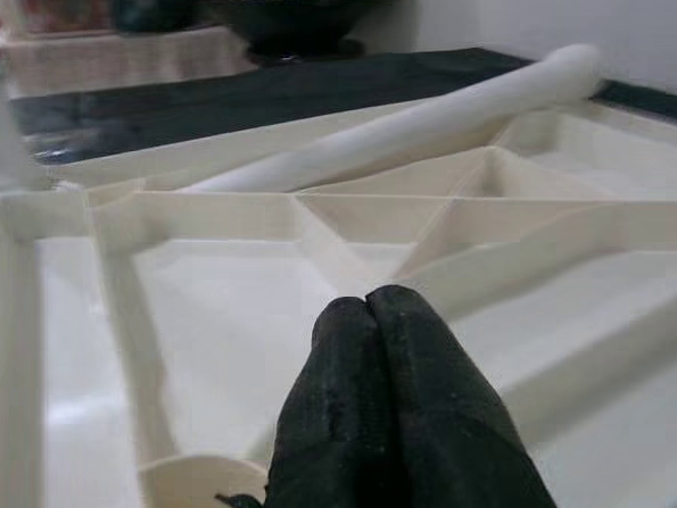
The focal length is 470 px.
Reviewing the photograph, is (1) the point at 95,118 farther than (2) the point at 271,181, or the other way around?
(1) the point at 95,118

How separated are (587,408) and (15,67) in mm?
1111

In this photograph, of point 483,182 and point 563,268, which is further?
point 483,182

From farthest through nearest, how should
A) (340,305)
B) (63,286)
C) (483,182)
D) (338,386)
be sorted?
(483,182) → (63,286) → (340,305) → (338,386)

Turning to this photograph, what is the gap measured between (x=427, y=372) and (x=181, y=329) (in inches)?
6.06

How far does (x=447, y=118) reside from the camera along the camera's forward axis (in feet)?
1.038

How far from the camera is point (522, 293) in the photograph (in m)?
0.213

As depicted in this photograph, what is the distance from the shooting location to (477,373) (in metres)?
0.069

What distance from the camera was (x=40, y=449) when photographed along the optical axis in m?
0.156

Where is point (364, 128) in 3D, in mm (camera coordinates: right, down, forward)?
(17, -82, 304)

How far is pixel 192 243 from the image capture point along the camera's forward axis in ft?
0.860

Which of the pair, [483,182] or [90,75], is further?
[90,75]

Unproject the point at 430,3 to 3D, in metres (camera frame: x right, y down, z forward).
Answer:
(0.174, -0.472, 0.872)

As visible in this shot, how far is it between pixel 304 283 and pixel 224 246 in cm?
6.0

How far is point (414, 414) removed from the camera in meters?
0.063

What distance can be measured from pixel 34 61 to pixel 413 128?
93.1 centimetres

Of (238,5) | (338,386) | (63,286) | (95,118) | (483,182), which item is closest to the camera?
(338,386)

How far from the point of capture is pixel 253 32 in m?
0.878

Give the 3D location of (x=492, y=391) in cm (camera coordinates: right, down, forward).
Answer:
(2.2, 2.0, 6.6)

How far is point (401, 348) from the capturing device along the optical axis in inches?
2.91

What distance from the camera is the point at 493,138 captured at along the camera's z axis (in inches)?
14.05

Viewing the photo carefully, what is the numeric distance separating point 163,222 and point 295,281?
0.302 ft

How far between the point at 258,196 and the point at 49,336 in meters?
0.118
